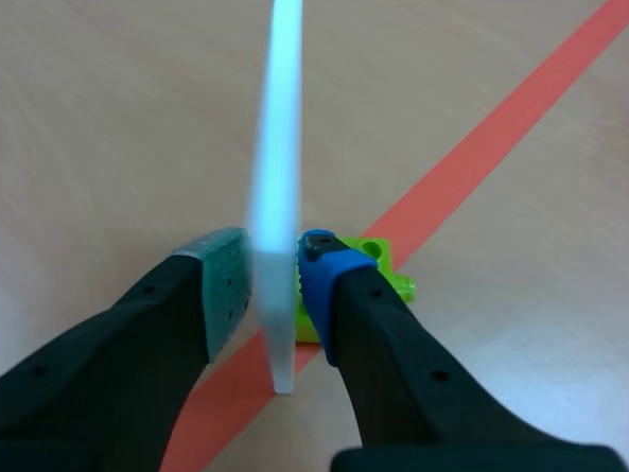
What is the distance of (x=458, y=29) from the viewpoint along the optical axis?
0.839 ft

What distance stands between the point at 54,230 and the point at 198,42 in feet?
0.443

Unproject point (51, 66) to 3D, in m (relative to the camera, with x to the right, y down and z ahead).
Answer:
(-0.143, -0.093, 0.223)

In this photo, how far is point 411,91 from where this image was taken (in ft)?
0.736

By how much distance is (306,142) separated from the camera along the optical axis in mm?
202

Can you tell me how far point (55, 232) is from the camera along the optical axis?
17.1 centimetres

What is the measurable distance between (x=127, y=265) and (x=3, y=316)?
4.7 centimetres

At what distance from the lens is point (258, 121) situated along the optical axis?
0.208 meters

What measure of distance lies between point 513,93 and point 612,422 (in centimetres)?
16.7

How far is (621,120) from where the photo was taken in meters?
0.220

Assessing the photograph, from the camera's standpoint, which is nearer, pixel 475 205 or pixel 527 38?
pixel 475 205

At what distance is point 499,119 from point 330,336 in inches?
6.72

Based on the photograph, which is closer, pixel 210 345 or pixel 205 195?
pixel 210 345

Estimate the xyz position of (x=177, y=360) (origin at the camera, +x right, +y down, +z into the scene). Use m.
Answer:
(-0.030, 0.027, 0.091)

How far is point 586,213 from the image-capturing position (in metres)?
0.188

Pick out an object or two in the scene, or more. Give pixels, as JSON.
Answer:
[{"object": "card", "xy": [277, 194]}]

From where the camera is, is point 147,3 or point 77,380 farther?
point 147,3

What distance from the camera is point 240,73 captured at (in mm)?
226
